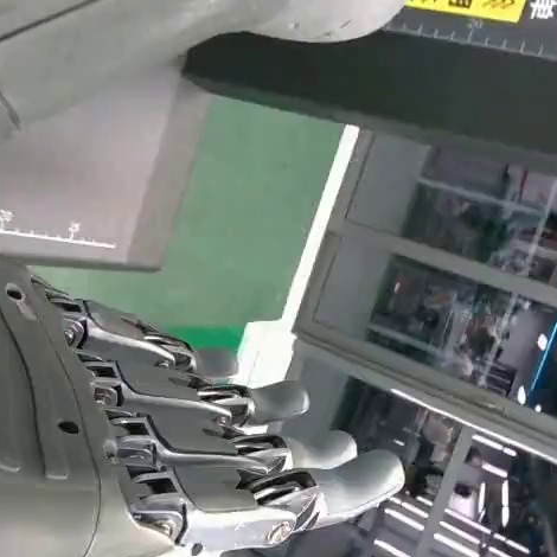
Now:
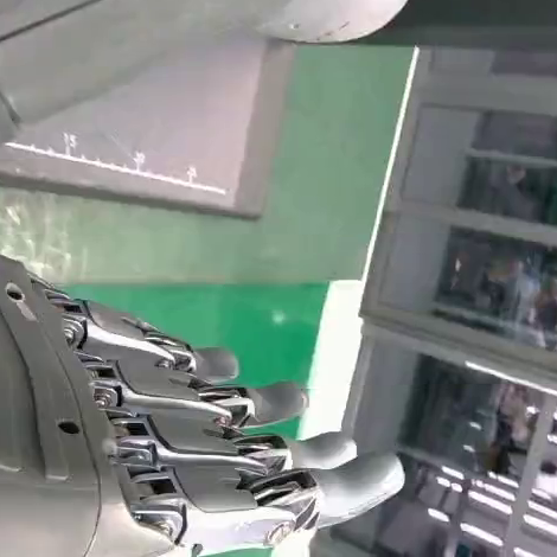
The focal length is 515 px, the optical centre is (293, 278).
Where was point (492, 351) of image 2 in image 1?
[417, 379]
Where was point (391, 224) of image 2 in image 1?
[333, 244]
